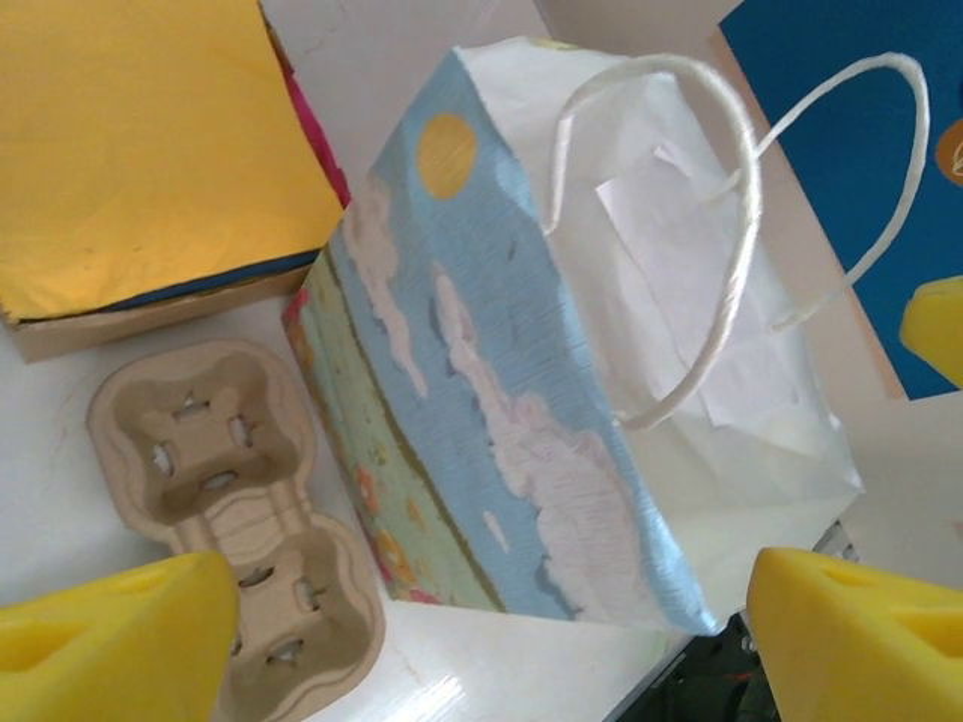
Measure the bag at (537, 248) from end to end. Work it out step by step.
True size ≈ 21.4 cm
Edges: (493, 46), (621, 623)
Size in the image = √((621 - 493)² + (623 - 46)²) = 591 px
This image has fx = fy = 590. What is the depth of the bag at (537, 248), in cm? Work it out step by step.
Distance from the camera = focal length · true size / size in the image = 590 · 21.4 / 591 = 21.4 cm
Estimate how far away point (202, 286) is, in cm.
34.2
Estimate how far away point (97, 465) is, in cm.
33.6
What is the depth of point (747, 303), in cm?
25.6
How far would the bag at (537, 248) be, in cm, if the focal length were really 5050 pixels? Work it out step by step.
Distance from the camera = focal length · true size / size in the image = 5050 · 21.4 / 591 = 182.9 cm
